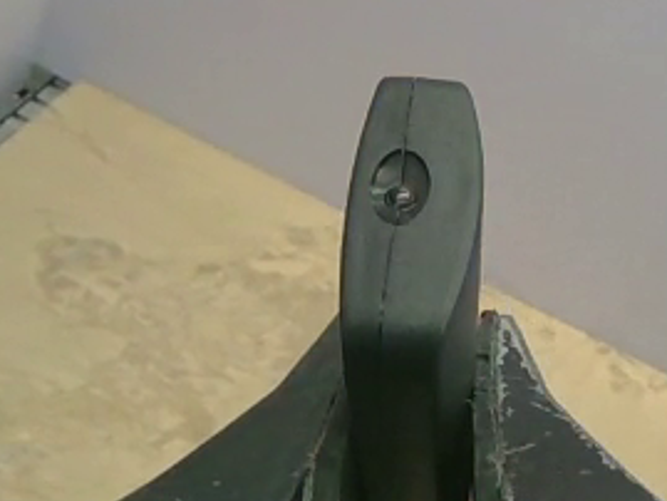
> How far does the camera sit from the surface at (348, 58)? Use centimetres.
Around 75.7cm
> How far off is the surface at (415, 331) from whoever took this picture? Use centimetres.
Around 9.1cm
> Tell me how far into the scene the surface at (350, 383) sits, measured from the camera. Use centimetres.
Around 9.7cm
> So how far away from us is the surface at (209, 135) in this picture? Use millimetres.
Around 822mm
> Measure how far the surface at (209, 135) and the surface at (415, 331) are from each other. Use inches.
Around 29.4in
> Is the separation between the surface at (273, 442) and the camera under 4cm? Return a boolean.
False
